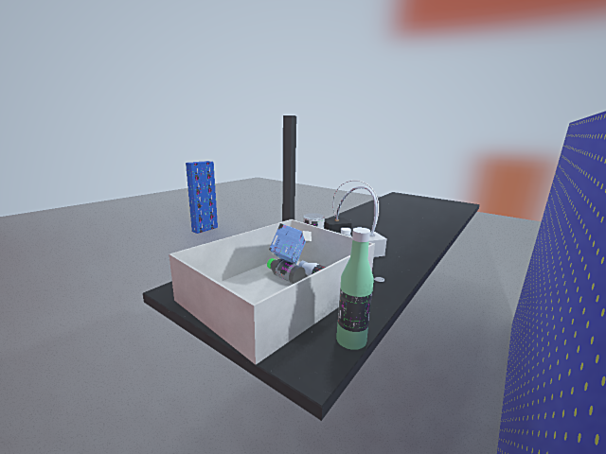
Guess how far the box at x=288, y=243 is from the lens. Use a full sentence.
In this image, the depth of the box at x=288, y=243 is roughly 73.2cm.
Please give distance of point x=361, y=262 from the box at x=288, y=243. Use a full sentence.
A straight line from point x=361, y=262 to the box at x=288, y=243 would be 24.2cm long.
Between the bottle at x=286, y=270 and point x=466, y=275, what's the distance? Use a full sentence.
Measured in 3D, the distance from the bottle at x=286, y=270 to point x=466, y=275 is 214.1cm.
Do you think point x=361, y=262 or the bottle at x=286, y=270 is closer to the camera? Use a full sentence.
Between point x=361, y=262 and the bottle at x=286, y=270, the lens is nearest to point x=361, y=262.
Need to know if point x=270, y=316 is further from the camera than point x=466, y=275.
nope
